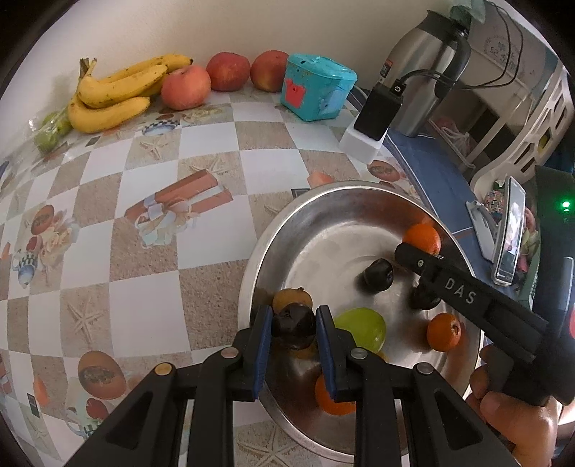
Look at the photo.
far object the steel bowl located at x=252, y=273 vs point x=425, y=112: point x=425, y=112
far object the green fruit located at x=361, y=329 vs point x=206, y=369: green fruit located at x=361, y=329
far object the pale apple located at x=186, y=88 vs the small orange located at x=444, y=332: pale apple
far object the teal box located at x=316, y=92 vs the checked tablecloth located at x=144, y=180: teal box
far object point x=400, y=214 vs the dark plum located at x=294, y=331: point x=400, y=214
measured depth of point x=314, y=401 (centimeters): 13.1
